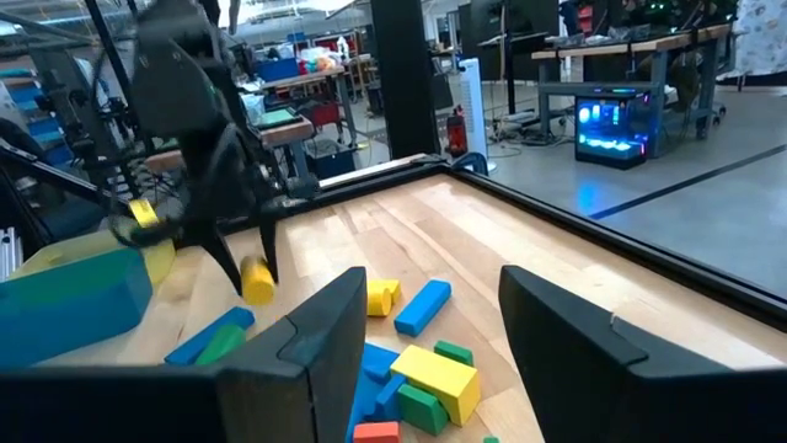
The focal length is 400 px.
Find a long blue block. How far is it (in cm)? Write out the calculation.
Position in the image: (378, 358)
Opposite edges: (371, 378), (382, 348)
Size in pixels = sqrt((382 - 371)^2 + (378 - 348)^2) = 32 px
True size: about 2.8 cm
Distance from the camera = focal length * true size / size in pixels = 400 * 2.8 / 32 = 35.0 cm
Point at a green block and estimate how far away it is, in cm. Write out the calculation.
Position in the image: (424, 414)
Opposite edges: (399, 398), (446, 422)
Size in pixels = sqrt((446 - 399)^2 + (422 - 398)^2) = 53 px
True size: about 3.7 cm
Distance from the camera = focal length * true size / size in pixels = 400 * 3.7 / 53 = 27.9 cm
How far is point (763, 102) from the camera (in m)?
4.078
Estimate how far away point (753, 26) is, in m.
3.599
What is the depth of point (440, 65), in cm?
427.5
